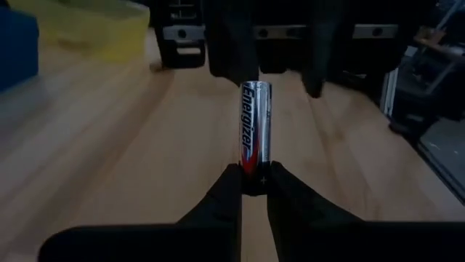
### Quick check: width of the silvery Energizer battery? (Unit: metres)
0.013 m

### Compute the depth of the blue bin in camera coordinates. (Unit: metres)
0.263 m

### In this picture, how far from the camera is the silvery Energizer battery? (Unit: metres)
0.097 m

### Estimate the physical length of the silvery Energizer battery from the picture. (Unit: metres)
0.040 m

